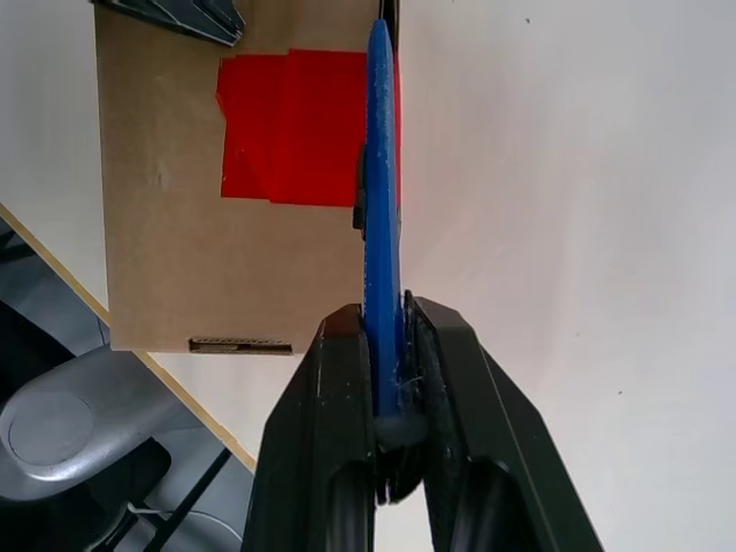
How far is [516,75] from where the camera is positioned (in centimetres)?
19.3

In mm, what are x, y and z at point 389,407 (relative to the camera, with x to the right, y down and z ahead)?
(4, 21, 72)

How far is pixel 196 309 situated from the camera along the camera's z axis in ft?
0.473

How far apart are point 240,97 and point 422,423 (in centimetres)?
11.2

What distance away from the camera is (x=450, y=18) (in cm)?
19.2

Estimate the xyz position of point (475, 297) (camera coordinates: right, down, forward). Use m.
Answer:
(0.052, 0.011, 0.205)

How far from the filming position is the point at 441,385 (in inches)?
2.67

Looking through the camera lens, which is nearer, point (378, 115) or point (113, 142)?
point (378, 115)

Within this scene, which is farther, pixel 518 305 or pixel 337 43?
pixel 518 305

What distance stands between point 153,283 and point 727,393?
0.246 metres

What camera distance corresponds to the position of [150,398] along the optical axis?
39.4 centimetres

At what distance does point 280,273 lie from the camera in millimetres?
144

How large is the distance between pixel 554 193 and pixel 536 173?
0.48 inches

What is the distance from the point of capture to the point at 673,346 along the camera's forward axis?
0.203 meters

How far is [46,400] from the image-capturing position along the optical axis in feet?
1.146

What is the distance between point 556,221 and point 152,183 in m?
0.162

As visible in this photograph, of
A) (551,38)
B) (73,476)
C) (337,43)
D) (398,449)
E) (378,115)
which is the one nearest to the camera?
(398,449)

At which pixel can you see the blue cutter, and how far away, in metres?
(382, 173), 0.091 metres
